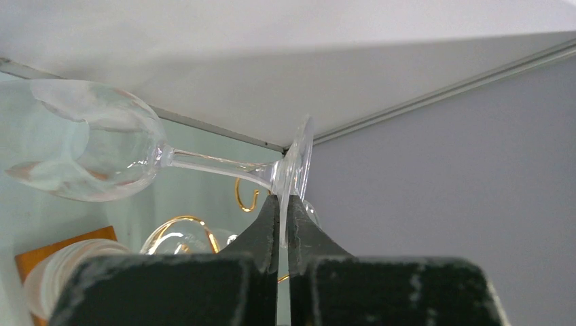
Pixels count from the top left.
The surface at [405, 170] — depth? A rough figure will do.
Somewhere near 91 cm.
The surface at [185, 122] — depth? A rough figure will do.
Somewhere near 72 cm.
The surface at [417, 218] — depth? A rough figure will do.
Somewhere near 87 cm.
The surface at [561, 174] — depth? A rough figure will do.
Somewhere near 71 cm.
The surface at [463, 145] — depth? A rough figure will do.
Somewhere near 83 cm.
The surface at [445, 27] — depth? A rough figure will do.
Somewhere near 58 cm.
